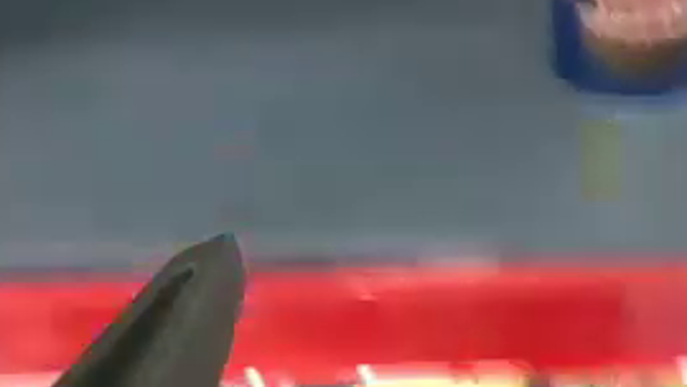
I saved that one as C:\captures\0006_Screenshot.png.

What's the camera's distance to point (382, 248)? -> That's 11.4 inches.
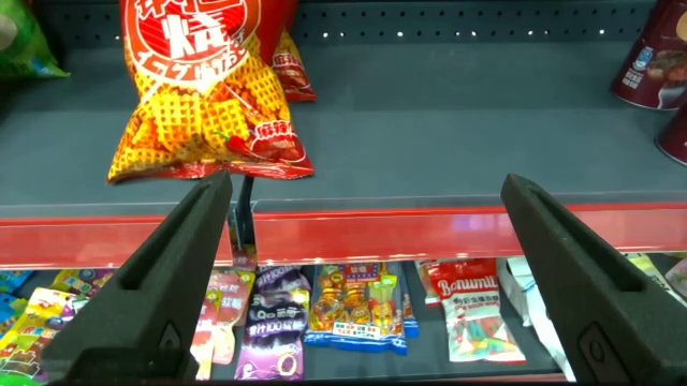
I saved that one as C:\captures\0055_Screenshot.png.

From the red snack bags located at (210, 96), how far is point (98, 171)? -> About 5.2 inches apart.
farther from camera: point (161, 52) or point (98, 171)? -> Point (98, 171) is deeper.
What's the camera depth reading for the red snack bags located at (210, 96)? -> The camera is 9.4 inches from the red snack bags located at (210, 96).
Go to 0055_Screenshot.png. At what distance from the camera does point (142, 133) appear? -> The camera is 9.6 inches from point (142, 133).
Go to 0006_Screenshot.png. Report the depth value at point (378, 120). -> It's 13.1 inches away.
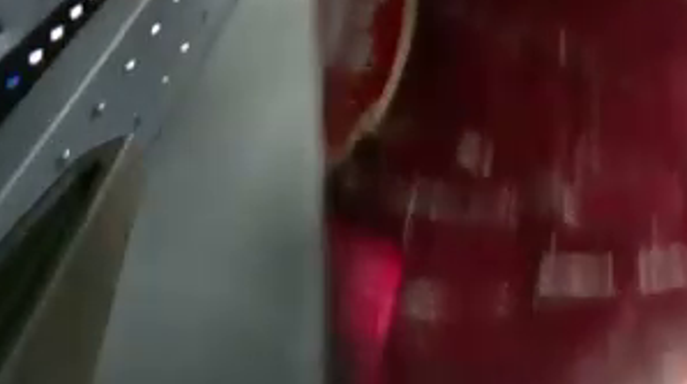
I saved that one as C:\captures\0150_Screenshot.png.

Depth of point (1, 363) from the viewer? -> It's 3.2 inches away.
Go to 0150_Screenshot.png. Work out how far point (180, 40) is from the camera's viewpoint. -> It's roughly 13.1 inches from the lens.
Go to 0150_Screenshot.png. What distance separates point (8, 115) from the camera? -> Depth: 9.5 inches.
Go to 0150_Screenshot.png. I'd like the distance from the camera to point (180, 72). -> I'd estimate 13.1 inches.
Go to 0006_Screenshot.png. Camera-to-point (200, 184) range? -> Around 12.8 inches.
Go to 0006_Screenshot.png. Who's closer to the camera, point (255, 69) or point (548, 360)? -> I'd say point (548, 360).
